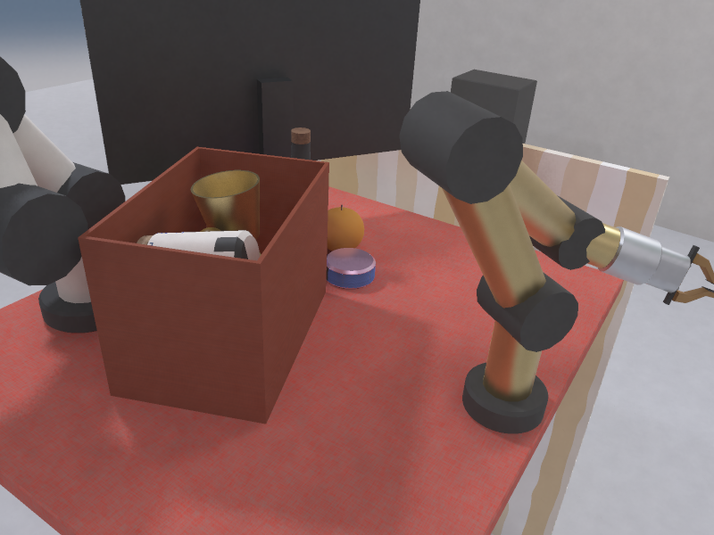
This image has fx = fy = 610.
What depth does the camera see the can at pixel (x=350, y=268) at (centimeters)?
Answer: About 97.4 cm.
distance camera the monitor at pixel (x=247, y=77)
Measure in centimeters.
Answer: About 100.8 cm.
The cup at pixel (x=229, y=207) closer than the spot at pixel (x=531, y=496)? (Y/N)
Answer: Y.
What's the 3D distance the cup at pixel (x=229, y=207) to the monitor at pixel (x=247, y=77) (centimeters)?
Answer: About 34.6 cm.
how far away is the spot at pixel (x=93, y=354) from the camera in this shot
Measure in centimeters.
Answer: About 81.5 cm.
